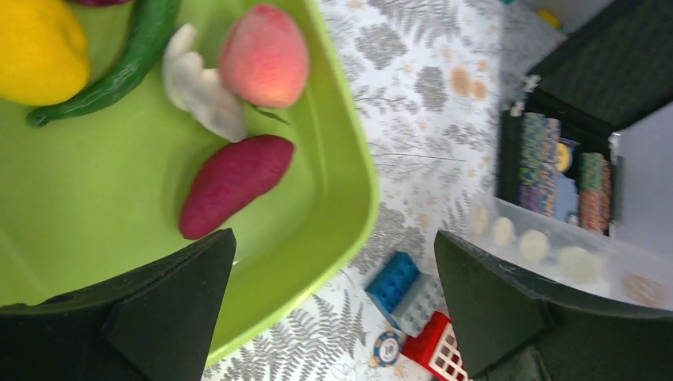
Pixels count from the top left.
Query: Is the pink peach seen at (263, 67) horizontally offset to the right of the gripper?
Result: nope
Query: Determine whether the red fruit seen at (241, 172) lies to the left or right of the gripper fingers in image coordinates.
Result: left
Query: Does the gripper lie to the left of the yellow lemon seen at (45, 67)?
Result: nope
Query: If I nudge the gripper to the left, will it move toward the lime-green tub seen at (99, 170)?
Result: yep
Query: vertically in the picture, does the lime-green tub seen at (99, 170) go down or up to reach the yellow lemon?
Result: up
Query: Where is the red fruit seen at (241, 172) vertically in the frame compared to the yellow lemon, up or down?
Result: down
